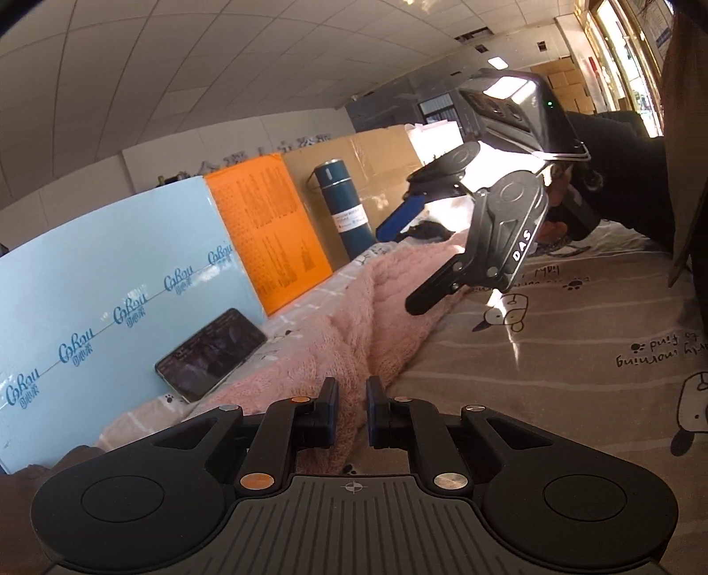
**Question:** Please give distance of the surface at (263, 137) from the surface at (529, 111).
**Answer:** About 5.312 m

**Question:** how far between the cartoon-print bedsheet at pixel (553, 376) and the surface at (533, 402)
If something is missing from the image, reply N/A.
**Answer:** About 0.026 m

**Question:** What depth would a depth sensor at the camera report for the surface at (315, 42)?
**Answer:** About 2.787 m

